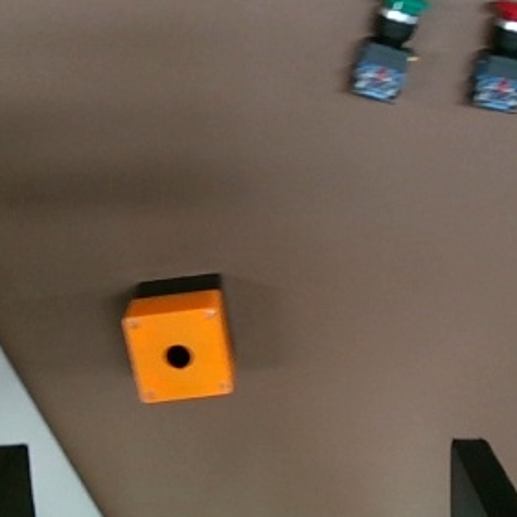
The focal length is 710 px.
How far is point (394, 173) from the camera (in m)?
0.579
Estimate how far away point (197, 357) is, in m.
0.561
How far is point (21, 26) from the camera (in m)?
0.538
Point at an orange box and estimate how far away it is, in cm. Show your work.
Location: (179, 343)
Opposite edges: (168, 278), (186, 400)
Apparent size = √((186 − 168)² + (400 − 278)²) = 123 px
Physical size ≈ 10.2 cm
Depth = focal length × physical size ÷ apparent size = 710 × 10.2 ÷ 123 = 58.9 cm
